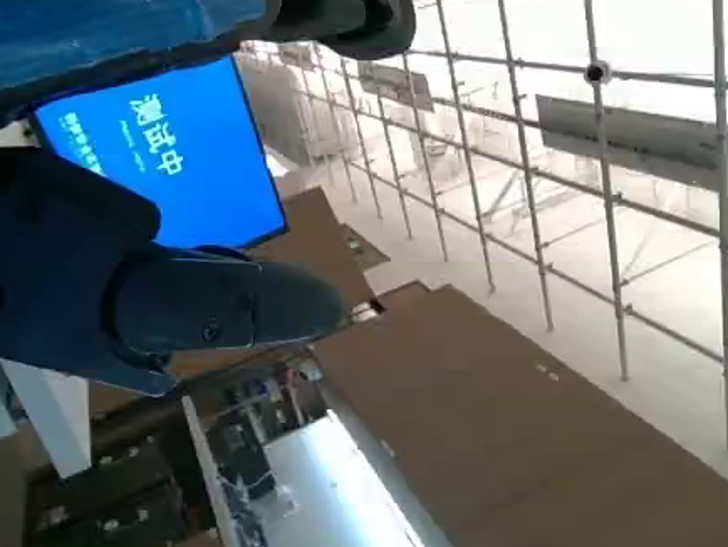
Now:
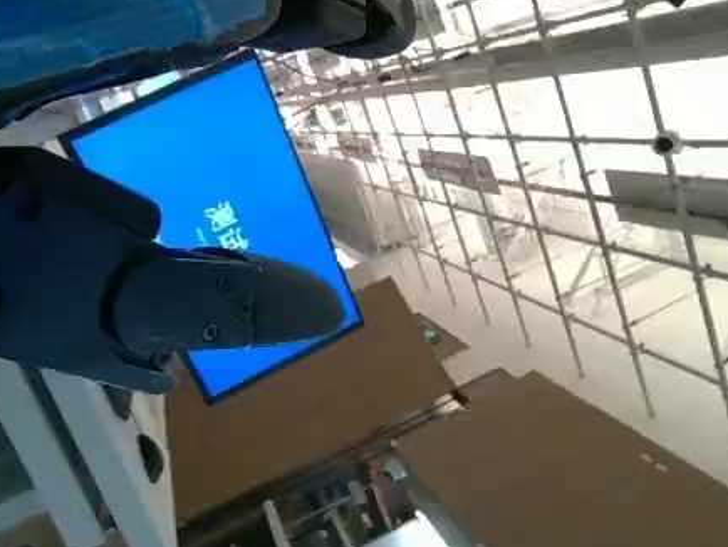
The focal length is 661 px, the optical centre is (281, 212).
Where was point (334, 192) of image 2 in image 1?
[269, 96]
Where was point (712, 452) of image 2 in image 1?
[599, 364]
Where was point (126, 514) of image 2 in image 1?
[39, 407]
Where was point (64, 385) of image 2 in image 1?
out of view
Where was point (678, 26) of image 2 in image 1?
out of view
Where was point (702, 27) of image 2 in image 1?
out of view
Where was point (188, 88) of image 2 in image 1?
out of view
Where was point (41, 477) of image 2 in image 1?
out of view
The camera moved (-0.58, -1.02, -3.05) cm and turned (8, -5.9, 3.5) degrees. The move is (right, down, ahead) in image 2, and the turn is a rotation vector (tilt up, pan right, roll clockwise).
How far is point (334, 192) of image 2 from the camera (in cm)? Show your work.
Same point in image 1: (269, 96)
Lens distortion: small
Without the rotation = (269, 96) rotated by (-8, 5.9, -3.5) degrees = (333, 188)
Parallax in y = 188 - 192 = -4 px, too small to triangulate
Depth by eye ≈ 615.0 cm
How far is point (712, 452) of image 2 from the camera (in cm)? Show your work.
Same point in image 1: (599, 364)
Lens distortion: small
Without the rotation = (599, 364) rotated by (-8, 5.9, -3.5) degrees = (717, 453)
Parallax in x = 717 - 712 = 5 px, too small to triangulate
Depth by eye ≈ 331.7 cm
